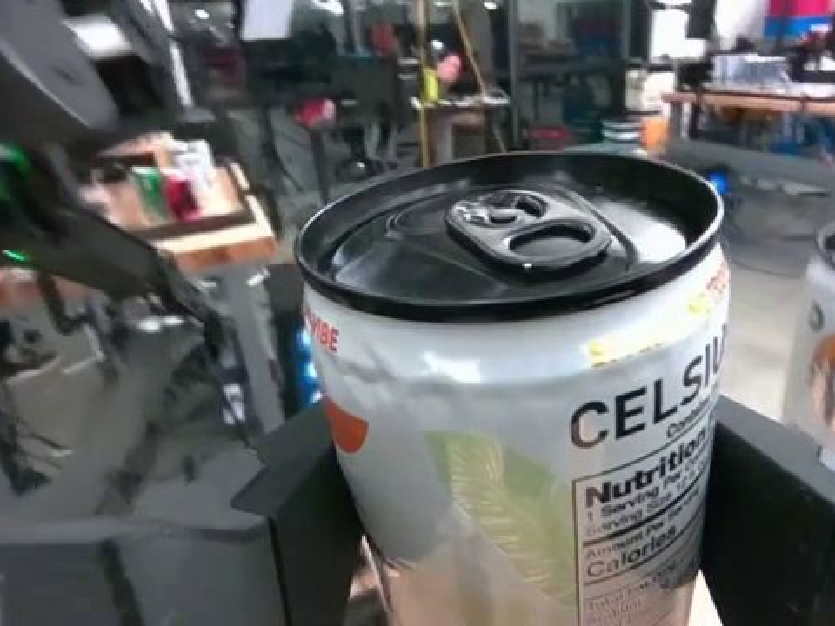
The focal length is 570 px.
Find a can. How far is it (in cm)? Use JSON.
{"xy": [517, 272], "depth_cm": 6.6}
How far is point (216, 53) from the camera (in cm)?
372.8
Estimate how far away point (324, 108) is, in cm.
374.1
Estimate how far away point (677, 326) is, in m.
0.06
